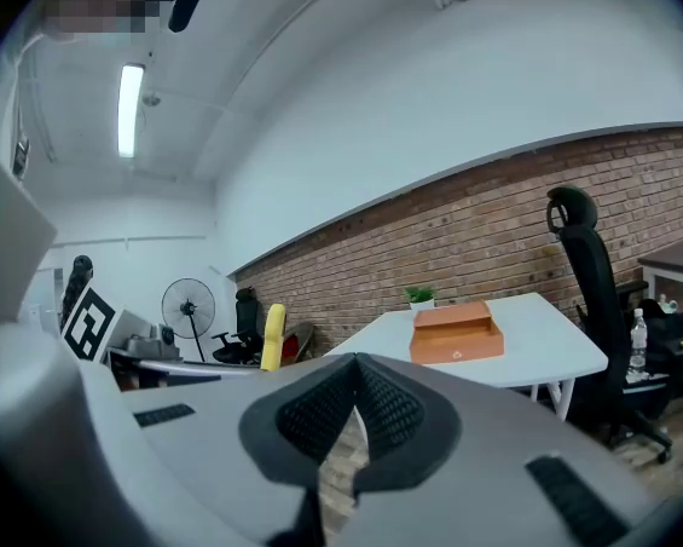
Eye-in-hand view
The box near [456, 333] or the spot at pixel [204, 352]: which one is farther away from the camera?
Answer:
I'd go with the spot at pixel [204, 352].
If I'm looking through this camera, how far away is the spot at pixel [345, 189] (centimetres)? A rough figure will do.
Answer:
Its depth is about 117 centimetres.
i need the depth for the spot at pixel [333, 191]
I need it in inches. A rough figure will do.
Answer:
About 49 inches.
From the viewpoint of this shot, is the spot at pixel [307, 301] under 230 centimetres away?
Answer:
Yep.
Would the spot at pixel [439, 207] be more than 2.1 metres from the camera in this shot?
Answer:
Nope.
